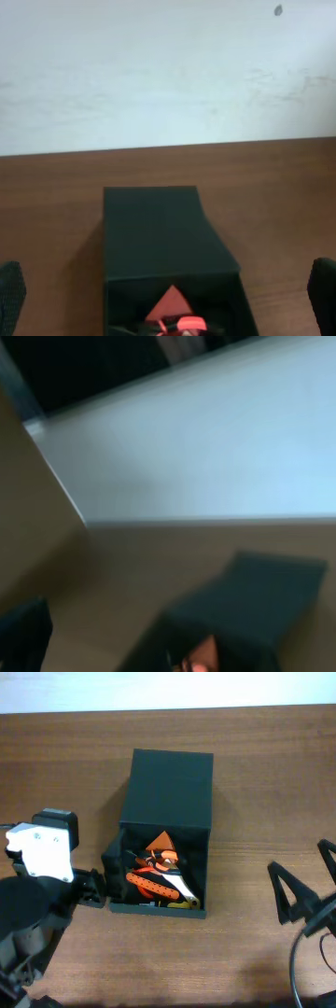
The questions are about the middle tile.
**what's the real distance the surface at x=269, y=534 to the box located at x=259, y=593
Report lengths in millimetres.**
About 188 mm apart.

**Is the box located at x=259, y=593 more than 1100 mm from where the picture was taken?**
no

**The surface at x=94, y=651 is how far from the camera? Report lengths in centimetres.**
That's 59.0 cm.

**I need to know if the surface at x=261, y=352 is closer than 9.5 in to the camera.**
no

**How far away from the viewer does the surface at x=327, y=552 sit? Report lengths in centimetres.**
Maybe 55.8 cm.

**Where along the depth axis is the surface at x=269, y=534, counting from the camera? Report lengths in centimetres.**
About 67.1 cm.

